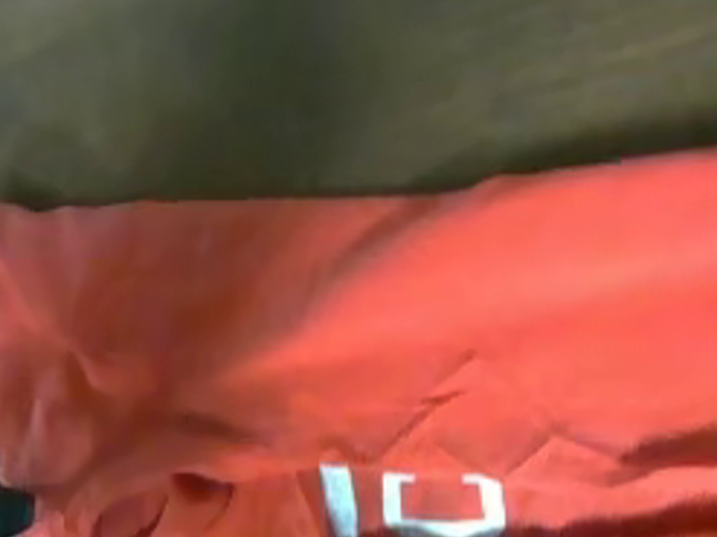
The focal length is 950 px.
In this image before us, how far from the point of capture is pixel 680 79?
0.958 feet

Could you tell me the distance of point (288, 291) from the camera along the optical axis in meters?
0.380

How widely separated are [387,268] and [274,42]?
4.35 inches

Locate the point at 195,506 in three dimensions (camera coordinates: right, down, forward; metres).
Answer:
(-0.065, 0.096, 0.380)

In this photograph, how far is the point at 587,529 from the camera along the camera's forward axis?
30.5cm

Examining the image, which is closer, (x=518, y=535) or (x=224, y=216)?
(x=518, y=535)

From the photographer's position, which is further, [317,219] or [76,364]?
[76,364]

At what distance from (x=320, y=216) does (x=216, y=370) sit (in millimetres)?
84

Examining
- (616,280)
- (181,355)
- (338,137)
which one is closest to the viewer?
(616,280)

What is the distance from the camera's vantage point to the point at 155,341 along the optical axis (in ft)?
1.381

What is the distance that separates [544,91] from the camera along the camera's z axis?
1.050 feet

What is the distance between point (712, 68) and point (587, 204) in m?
0.057

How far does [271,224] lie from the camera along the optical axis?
1.266 feet

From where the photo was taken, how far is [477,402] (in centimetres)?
32.8

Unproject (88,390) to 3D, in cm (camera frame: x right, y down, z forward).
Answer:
(-11.8, 5.4, 42.4)

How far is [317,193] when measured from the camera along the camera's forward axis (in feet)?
1.235

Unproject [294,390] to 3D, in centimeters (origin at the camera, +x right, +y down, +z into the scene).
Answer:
(-2.5, 4.9, 37.7)

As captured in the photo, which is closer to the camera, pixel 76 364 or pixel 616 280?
pixel 616 280

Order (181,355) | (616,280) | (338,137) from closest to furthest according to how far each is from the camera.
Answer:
(616,280), (338,137), (181,355)

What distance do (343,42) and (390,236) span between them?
80 millimetres

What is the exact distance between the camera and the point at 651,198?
29.4 cm

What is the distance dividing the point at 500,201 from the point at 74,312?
0.215 meters
